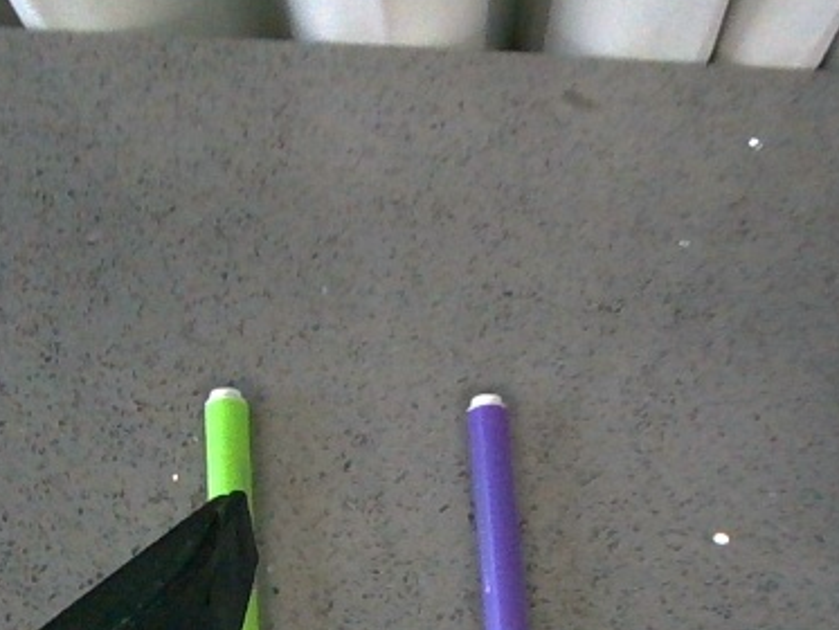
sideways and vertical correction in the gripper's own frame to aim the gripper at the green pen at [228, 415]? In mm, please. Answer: left: 119 mm / down: 120 mm
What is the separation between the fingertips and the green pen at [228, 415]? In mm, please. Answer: 260 mm
